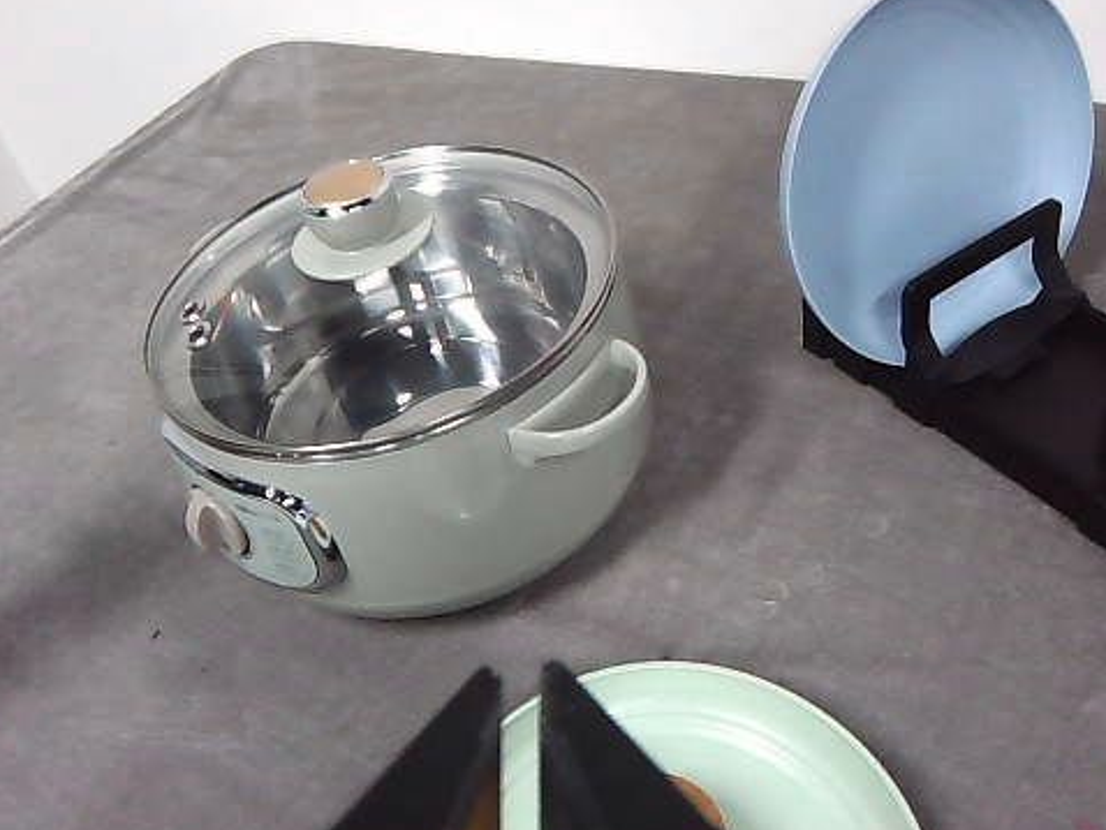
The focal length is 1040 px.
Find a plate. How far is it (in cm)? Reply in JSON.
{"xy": [942, 119], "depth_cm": 55.9}
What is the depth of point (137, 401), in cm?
72.5
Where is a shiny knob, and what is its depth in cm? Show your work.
Location: (216, 532)
Opposite edges: (187, 506), (243, 555)
Size in the image = √((243 - 187)² + (555 - 506)²) = 74 px
Real size ≈ 3.4 cm
Depth = focal length × real size / size in the image = 1040 × 3.4 / 74 = 47.8 cm
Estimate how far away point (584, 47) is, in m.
0.934
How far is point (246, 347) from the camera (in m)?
0.556
